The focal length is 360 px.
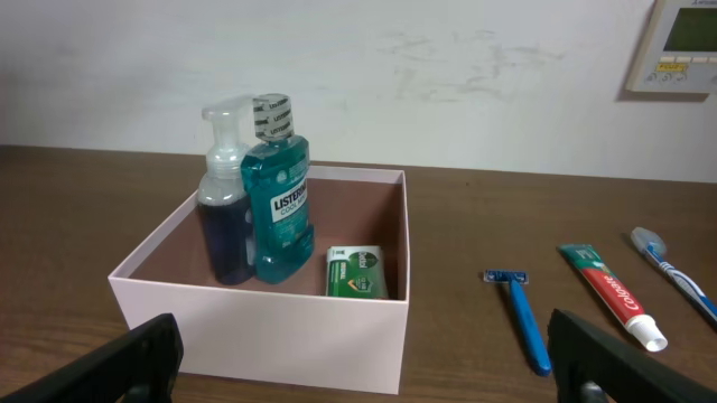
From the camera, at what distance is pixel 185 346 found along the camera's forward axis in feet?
0.824

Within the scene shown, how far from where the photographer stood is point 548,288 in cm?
36.1

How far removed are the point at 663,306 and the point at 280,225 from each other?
36.9 centimetres

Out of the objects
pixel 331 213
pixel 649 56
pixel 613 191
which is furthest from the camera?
pixel 613 191

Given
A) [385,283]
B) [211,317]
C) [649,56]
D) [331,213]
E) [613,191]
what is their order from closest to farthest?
1. [211,317]
2. [385,283]
3. [331,213]
4. [649,56]
5. [613,191]

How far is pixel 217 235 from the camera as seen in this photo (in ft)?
1.078

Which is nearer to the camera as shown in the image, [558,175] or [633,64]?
[633,64]

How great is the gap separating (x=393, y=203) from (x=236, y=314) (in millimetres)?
211

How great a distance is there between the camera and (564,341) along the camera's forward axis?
87mm

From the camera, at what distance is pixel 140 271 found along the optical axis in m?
0.259

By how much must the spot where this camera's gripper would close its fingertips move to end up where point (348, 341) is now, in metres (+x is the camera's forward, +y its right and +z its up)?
(0.137, -0.004, -0.056)

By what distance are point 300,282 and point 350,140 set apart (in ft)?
1.047

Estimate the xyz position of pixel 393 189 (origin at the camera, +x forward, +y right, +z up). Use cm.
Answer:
(38.5, 4.1, 1.1)

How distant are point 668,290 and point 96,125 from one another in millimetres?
867

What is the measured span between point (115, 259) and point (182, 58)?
34.8 centimetres

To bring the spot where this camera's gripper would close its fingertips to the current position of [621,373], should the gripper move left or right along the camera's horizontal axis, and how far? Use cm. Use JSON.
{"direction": "right", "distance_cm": 5.1}

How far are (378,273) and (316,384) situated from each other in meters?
0.110

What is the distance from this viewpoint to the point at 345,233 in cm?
42.4

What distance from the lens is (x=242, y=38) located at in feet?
1.825

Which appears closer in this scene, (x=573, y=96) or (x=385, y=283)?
(x=385, y=283)

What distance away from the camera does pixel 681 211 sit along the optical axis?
1.658ft

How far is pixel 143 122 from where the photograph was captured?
2.106 feet

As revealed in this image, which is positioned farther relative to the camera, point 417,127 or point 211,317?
point 417,127

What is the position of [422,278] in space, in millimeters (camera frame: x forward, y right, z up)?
(374, 70, -80)

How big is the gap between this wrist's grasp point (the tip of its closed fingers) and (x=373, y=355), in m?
0.157

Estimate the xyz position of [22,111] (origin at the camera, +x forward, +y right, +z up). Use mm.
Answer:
(655, -604, 162)

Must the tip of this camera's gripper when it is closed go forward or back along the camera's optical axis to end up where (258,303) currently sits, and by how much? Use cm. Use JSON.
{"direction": "forward", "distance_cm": 12.7}
